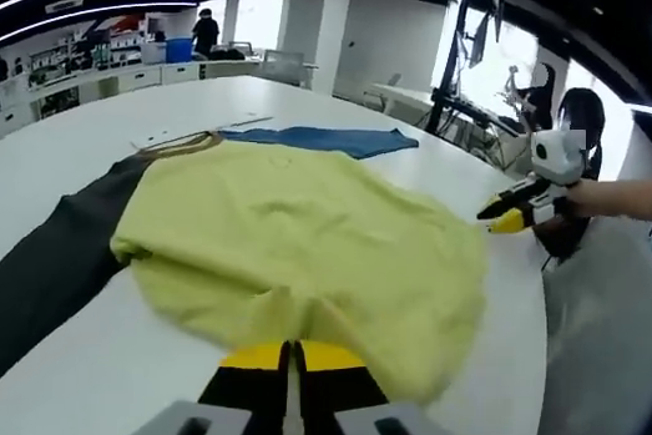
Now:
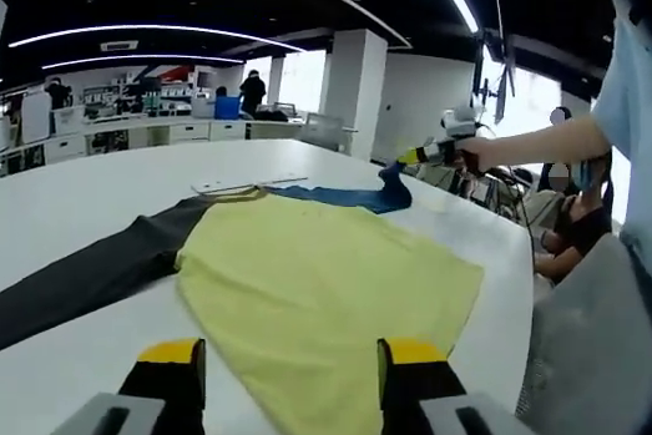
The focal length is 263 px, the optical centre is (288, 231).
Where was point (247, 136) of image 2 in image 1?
[201, 77]
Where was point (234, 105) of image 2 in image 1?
[187, 47]
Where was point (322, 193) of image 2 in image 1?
[292, 135]
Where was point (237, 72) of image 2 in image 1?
[190, 16]
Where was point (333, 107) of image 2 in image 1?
[292, 44]
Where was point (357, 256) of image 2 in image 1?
[344, 218]
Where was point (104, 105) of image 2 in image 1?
[52, 67]
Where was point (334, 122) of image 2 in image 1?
[294, 57]
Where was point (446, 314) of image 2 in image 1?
[460, 296]
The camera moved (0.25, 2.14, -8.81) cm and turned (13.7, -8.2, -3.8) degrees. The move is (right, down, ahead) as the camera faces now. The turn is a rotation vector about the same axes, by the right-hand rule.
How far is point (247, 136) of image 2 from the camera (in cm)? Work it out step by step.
In image 1: (201, 77)
Lens distortion: too large to triangulate
Depth by eye ≈ 270.0 cm
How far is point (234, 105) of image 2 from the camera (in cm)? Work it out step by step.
In image 1: (187, 47)
Lens distortion: too large to triangulate
Depth by eye ≈ 248.0 cm
